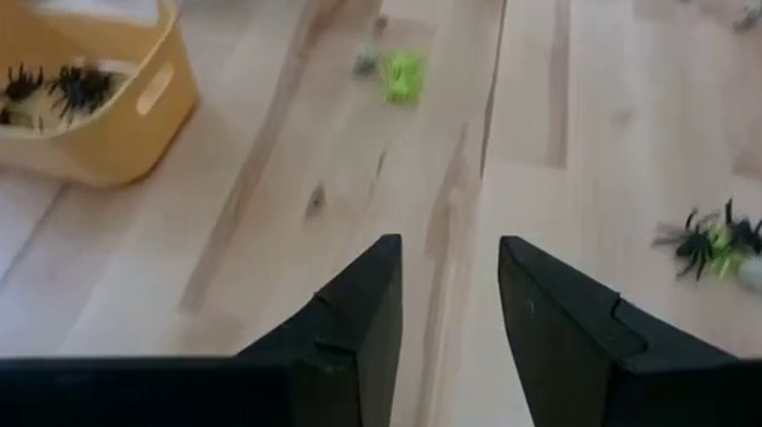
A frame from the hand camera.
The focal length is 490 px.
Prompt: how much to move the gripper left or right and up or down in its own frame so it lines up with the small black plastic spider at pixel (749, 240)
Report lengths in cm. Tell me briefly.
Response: Shift 15.4 cm to the right and 5.5 cm down.

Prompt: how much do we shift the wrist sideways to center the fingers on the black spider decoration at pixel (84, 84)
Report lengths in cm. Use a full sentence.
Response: Taken left-right from the claw, the black spider decoration at pixel (84, 84) is located 21.2 cm to the left.

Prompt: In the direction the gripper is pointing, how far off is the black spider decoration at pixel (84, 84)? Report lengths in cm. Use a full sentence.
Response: In the pointing direction, the distance still to close between the jaws and the black spider decoration at pixel (84, 84) is 20.4 cm.

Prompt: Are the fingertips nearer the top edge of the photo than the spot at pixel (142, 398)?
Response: Yes.

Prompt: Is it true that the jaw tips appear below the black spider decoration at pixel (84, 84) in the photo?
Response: Yes.

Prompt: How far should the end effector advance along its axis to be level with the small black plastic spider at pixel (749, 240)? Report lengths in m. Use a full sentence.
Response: For the fingertips to be even with the small black plastic spider at pixel (749, 240), the arm must advance 0.111 m.

